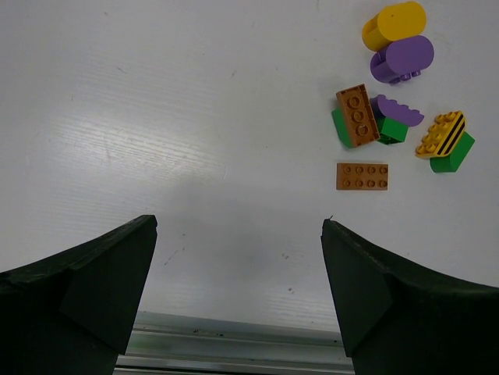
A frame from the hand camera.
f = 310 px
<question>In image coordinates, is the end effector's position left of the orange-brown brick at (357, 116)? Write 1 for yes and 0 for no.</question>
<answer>1</answer>
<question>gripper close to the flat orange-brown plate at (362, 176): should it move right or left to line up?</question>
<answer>right</answer>
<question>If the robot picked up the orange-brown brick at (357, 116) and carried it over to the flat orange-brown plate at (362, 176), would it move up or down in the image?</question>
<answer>down</answer>
